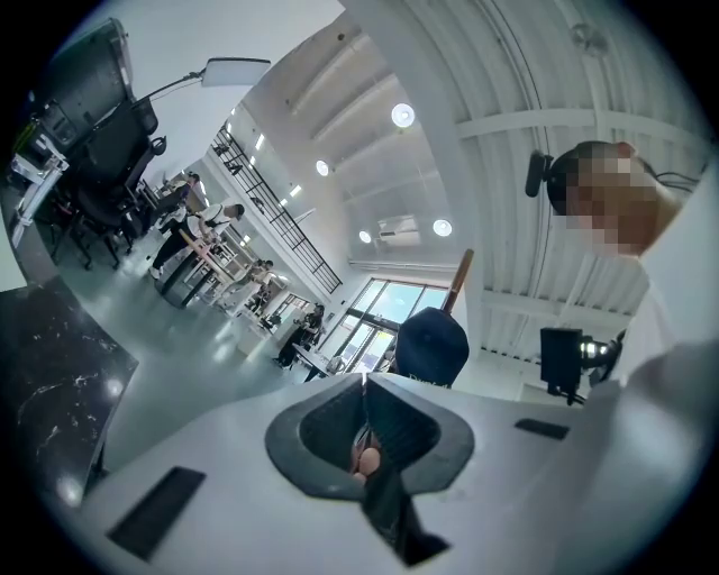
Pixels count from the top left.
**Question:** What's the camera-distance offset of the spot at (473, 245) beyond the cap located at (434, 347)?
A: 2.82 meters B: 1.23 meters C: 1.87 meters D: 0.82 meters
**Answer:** B: 1.23 meters

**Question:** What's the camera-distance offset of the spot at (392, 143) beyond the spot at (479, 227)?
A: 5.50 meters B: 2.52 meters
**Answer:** B: 2.52 meters

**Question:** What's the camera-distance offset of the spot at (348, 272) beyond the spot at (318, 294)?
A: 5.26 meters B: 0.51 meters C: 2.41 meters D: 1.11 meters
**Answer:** D: 1.11 meters

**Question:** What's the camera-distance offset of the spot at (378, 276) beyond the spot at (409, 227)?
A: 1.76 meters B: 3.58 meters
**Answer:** A: 1.76 meters

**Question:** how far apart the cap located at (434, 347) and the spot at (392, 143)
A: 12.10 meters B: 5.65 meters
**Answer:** B: 5.65 meters

